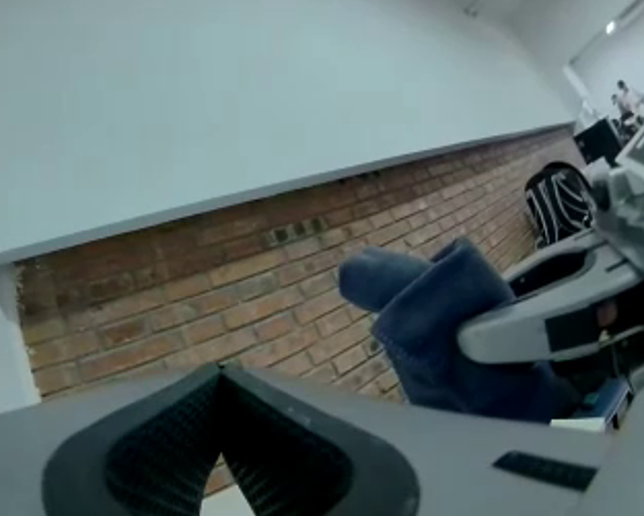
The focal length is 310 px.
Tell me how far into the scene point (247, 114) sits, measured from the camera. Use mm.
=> 830 millimeters
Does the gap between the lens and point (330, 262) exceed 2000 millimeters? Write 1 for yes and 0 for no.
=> 0
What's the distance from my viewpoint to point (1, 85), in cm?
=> 44.7 centimeters
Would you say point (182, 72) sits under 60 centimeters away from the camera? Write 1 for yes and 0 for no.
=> 0
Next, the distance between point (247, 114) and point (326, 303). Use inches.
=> 23.9 inches
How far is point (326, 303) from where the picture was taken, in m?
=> 0.963 meters
